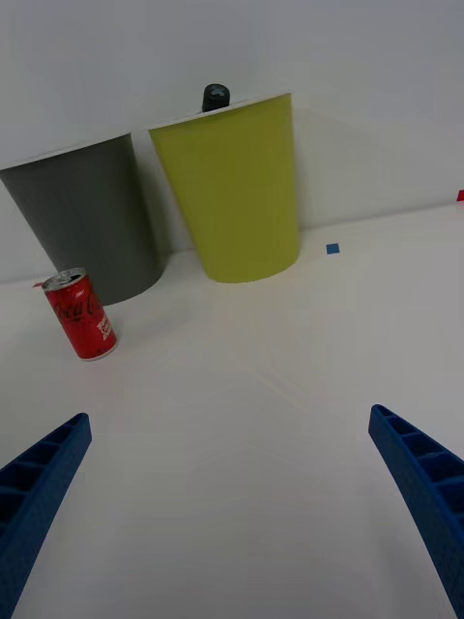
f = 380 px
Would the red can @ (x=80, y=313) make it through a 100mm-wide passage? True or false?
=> true
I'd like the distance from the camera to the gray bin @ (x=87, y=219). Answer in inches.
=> roughly 20.7in
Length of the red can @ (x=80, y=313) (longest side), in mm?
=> roughly 111mm
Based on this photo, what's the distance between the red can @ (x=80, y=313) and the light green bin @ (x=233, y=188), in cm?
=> roughly 24.1cm
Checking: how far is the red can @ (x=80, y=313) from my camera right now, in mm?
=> roughly 436mm
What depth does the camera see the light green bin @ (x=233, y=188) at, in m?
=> roughly 0.479m
